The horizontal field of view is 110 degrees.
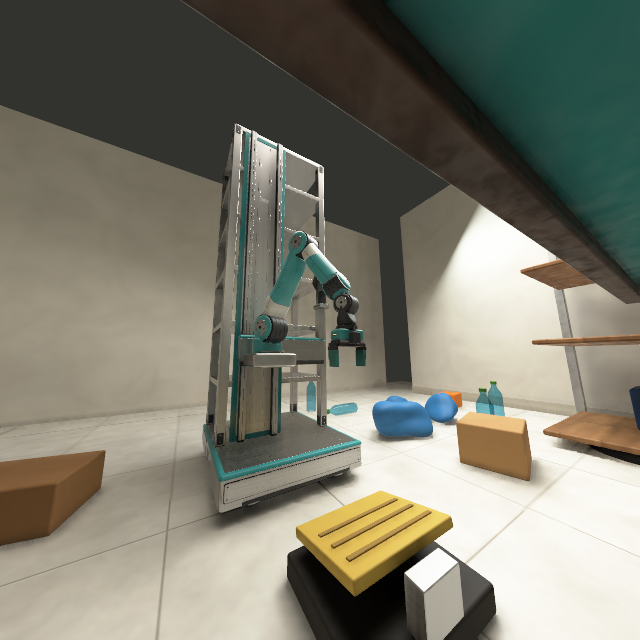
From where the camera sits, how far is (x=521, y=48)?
0.535 ft

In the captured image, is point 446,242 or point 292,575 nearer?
point 292,575

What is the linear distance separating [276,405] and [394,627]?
2.348ft

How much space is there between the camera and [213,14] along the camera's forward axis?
0.401 ft

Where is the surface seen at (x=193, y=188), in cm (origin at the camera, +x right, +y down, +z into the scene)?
(-145.5, -151.2, 257.9)

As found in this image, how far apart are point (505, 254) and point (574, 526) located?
2.33 meters

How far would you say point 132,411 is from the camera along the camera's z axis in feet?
6.66

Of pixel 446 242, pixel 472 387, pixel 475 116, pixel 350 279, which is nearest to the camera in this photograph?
pixel 475 116

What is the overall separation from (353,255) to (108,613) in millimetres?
3802

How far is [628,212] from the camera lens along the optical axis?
1.159 ft

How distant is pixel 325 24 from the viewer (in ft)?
0.41

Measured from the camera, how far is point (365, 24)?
128 mm

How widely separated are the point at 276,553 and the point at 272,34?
87.8 cm

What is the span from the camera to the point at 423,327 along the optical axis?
2.97 m

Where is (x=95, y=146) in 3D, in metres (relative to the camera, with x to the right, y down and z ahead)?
(-2.173, -1.679, 2.171)

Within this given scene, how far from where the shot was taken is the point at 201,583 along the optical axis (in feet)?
1.62

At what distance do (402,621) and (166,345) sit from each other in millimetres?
2507

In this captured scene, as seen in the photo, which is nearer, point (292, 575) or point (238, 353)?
point (292, 575)

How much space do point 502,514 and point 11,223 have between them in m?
3.55

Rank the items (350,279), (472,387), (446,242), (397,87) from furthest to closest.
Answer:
(350,279), (446,242), (472,387), (397,87)

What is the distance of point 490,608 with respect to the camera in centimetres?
42.1

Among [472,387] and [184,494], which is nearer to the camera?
[184,494]

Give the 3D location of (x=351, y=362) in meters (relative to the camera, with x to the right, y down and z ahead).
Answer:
(0.475, 0.641, 3.384)
